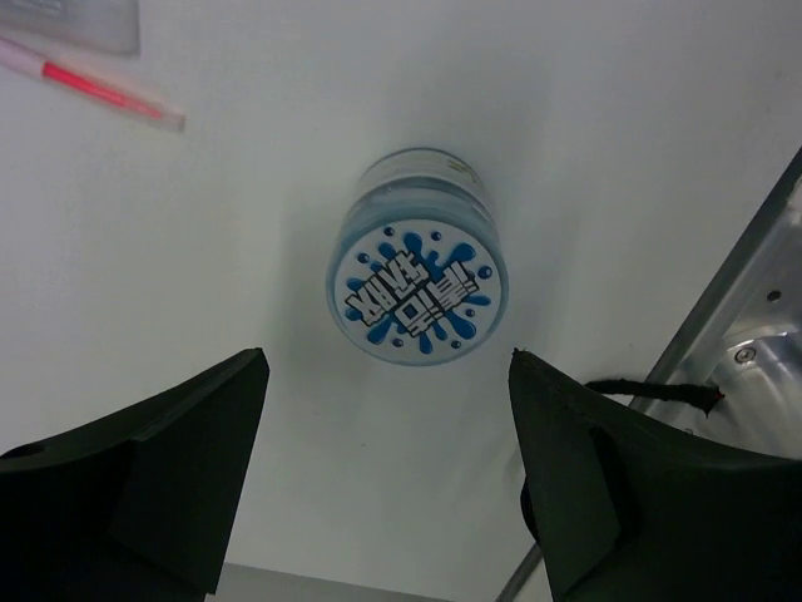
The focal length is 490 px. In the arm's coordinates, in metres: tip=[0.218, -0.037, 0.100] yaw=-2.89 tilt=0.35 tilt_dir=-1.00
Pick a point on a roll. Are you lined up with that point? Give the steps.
Roll: at (419, 276)
Where the gripper would land: (395, 313)
Gap right in the picture: about 0.008 m
Gap up in the picture: about 0.015 m
Picture right, in the arm's axes = (cos(yaw), sin(yaw)) = (cos(-2.89), sin(-2.89)) = (-0.969, -0.249)
Picture up, in the arm's axes = (-sin(yaw), cos(yaw)) = (0.249, -0.969)
Move = gap right * picture right + gap up * picture up = 0.008 * (-0.969, -0.249) + 0.015 * (0.249, -0.969) = (-0.004, -0.017) m
Target = tip + move = (0.218, -0.037) + (-0.004, -0.017) = (0.214, -0.054) m
Distance to move = sqrt((-0.004)^2 + (-0.017)^2) = 0.017 m
Lined up (within 0.02 m)? 0.017 < 0.02, so yes
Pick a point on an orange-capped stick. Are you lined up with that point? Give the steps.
Orange-capped stick: at (103, 90)
Where the gripper would land: (395, 313)
Gap right in the picture: about -0.129 m
Gap up in the picture: about 0.064 m
Picture right, in the arm's axes = (cos(yaw), sin(yaw)) = (cos(-2.89), sin(-2.89)) = (-0.969, -0.249)
Picture up, in the arm's axes = (-sin(yaw), cos(yaw)) = (0.249, -0.969)
Move = gap right * picture right + gap up * picture up = -0.129 * (-0.969, -0.249) + 0.064 * (0.249, -0.969) = (0.141, -0.030) m
Target = tip + move = (0.218, -0.037) + (0.141, -0.030) = (0.359, -0.067) m
Distance to move = sqrt(0.141^2 + (-0.030)^2) = 0.144 m
Lined up (within 0.02 m)? 0.144 >= 0.02, so no
